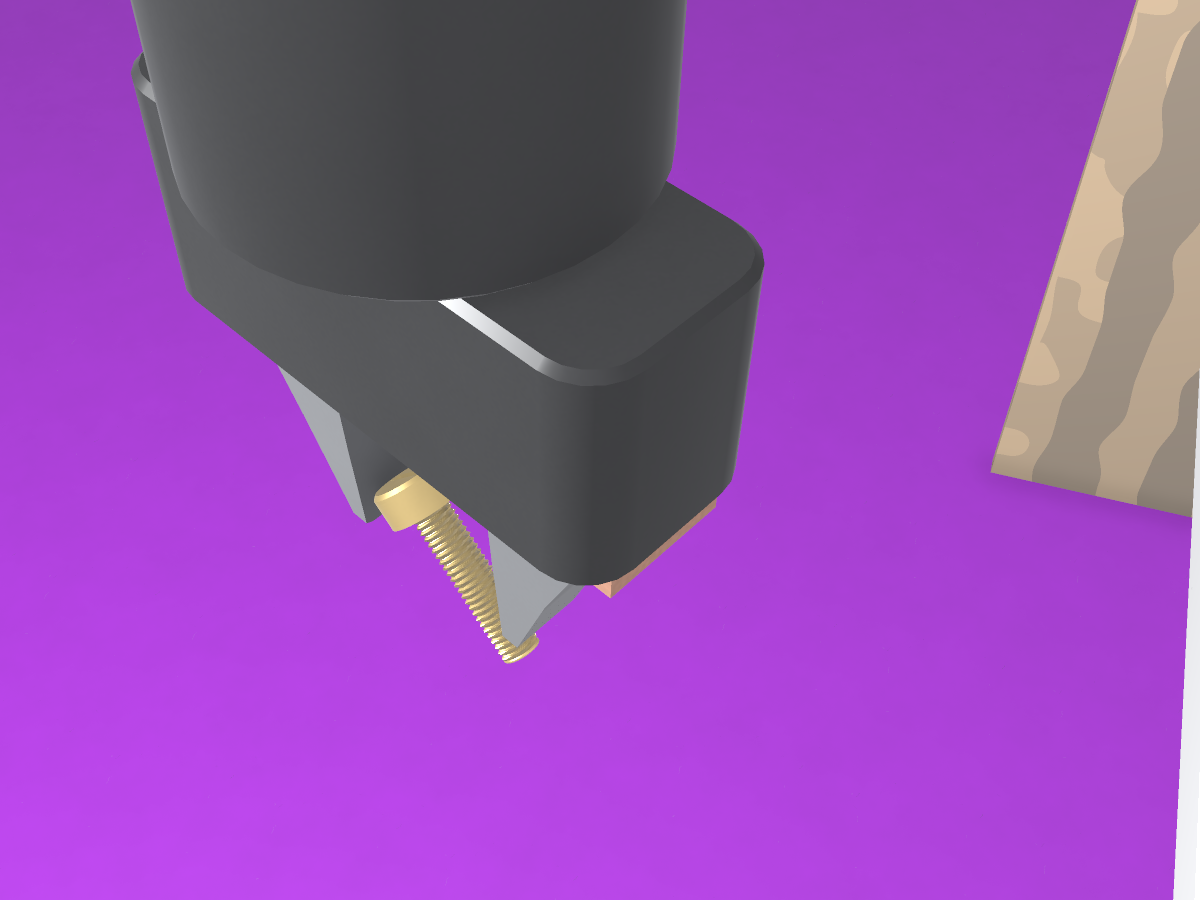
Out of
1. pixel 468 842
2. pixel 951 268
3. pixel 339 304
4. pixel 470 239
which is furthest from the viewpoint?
pixel 951 268

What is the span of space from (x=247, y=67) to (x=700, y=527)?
1542 millimetres

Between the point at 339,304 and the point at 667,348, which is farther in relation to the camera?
the point at 339,304

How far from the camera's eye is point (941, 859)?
1.411m

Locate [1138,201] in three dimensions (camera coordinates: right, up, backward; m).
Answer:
(0.522, 0.241, -1.412)

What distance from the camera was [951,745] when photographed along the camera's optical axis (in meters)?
1.494

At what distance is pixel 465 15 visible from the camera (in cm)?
14.6

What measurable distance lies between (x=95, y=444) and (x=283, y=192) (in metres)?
1.700

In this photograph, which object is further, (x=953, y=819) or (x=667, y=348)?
(x=953, y=819)

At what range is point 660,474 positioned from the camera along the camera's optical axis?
0.631 feet

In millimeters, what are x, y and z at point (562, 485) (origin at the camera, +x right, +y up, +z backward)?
(-5, -5, -186)

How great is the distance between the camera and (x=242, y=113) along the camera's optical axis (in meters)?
0.159

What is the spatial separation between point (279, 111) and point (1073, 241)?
1419mm

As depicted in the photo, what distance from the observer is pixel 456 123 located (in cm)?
15.5

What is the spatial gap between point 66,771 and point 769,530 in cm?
79.8

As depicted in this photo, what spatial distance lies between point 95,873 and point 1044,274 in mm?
1390

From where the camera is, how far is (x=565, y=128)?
162mm

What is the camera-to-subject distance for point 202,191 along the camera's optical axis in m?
0.175

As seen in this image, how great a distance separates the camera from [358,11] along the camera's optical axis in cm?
14.4

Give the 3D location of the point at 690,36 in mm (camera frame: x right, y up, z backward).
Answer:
(146, 669, -2354)

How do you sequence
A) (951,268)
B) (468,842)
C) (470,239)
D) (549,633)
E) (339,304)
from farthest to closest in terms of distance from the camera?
1. (951,268)
2. (549,633)
3. (468,842)
4. (339,304)
5. (470,239)

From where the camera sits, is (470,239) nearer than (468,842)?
Yes

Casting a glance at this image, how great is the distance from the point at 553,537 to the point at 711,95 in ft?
7.002
